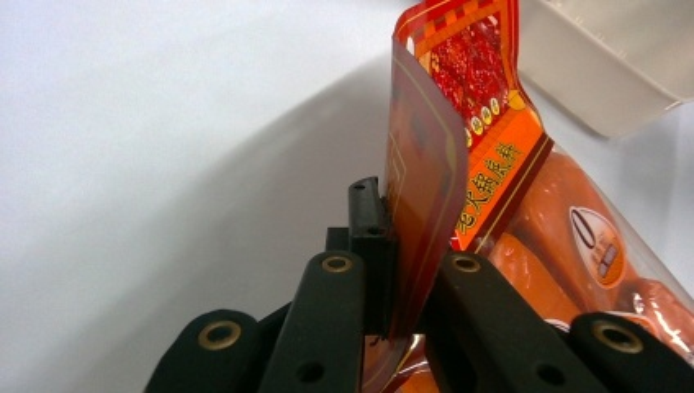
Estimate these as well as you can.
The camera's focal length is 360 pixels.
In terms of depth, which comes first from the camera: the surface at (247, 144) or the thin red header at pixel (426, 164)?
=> thin red header at pixel (426, 164)
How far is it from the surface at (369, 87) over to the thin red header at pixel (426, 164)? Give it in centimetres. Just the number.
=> 15.1
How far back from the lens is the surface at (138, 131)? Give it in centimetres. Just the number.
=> 14.9
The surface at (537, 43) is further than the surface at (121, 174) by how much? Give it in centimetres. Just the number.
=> 10.9
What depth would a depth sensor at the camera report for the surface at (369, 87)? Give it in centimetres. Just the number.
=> 21.1
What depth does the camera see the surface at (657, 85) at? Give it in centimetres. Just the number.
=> 22.1
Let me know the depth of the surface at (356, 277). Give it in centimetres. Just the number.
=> 6.9
